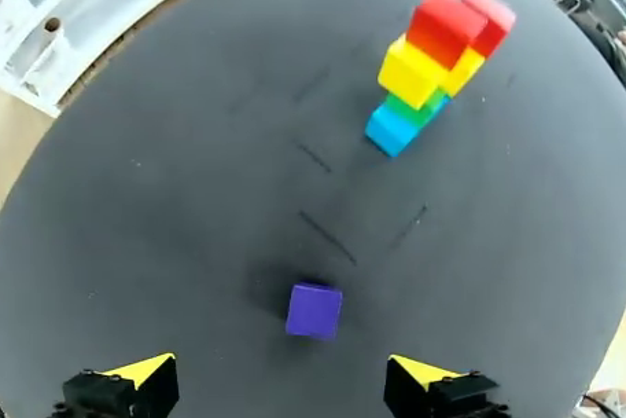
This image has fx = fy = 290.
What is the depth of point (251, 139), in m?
0.209
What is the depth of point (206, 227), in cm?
20.9
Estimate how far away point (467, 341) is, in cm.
18.7
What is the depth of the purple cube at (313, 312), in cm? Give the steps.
True span ~ 3.1 cm
Edges: (309, 336), (318, 286)
Apparent span = sqrt((318 - 309)**2 + (336 - 286)**2) = 51 px
Distance from the camera = focal length * true span / apparent span = 290 * 3.1 / 51 = 17.6 cm
